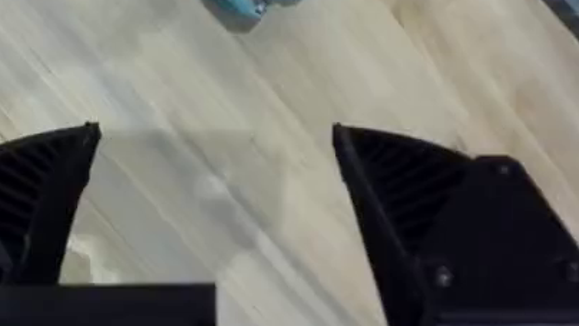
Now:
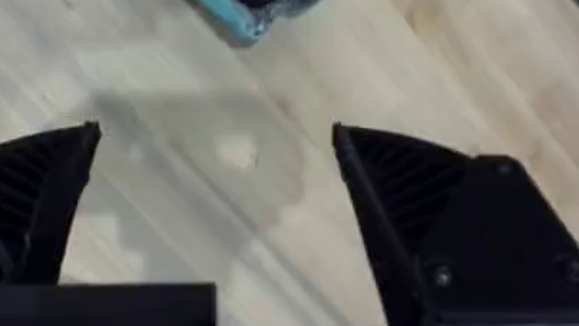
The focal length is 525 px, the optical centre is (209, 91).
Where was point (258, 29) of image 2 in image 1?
[259, 8]
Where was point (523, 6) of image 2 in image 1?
[500, 6]
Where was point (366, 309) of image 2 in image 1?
[354, 292]
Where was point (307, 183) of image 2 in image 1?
[299, 165]
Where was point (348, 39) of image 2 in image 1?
[339, 29]
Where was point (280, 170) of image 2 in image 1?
[273, 151]
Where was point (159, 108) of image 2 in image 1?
[159, 86]
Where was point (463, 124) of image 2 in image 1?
[446, 114]
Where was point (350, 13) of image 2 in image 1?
[341, 4]
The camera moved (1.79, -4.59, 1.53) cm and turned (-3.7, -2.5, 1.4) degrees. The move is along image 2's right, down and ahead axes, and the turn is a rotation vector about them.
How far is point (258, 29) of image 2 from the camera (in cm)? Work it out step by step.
In image 1: (259, 8)
Lens distortion: small
Without the rotation = (259, 8) rotated by (3.7, 2.5, -1.4) degrees = (281, -29)
Disparity in y = -29 - 29 = -58 px
Pixels from centre = -29 - 91 = -120 px
Depth = (focal length * move down - pixels from centre * move ahead) / disparity = (525 * (-4.59) - (-120) * 1.53) / (-58) = (-2409.75 - (-183.6)) / (-58) = -2226.15 / (-58) = 38.4 cm
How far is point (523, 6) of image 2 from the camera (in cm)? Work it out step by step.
In image 1: (500, 6)
Lens distortion: small
Without the rotation = (500, 6) rotated by (3.7, 2.5, -1.4) degrees = (532, -40)
Disparity in y = -40 - 6 = -46 px
Pixels from centre = -40 - 91 = -131 px
Depth = (focal length * move down - pixels from centre * move ahead) / disparity = (525 * (-4.59) - (-131) * 1.53) / (-46) = (-2409.75 - (-200.43)) / (-46) = -2209.32 / (-46) = 48.0 cm
